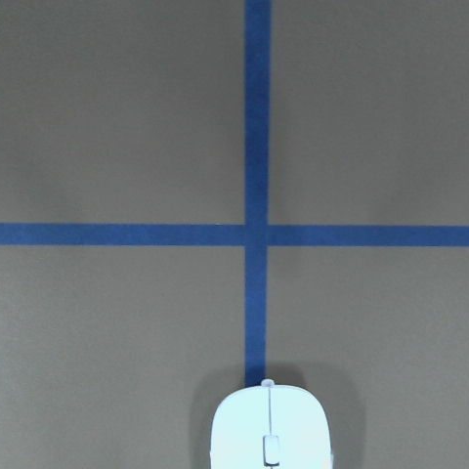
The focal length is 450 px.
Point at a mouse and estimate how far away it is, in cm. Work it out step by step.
Pixel: (269, 424)
Edge pixels: (212, 424), (327, 424)
Span in pixels = 327 - 212 = 115 px
Actual span: about 5.3 cm
Depth = focal length * actual span / span in pixels = 450 * 5.3 / 115 = 20.7 cm
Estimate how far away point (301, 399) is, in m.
0.21
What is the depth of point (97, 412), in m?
0.22
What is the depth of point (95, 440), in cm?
22.4
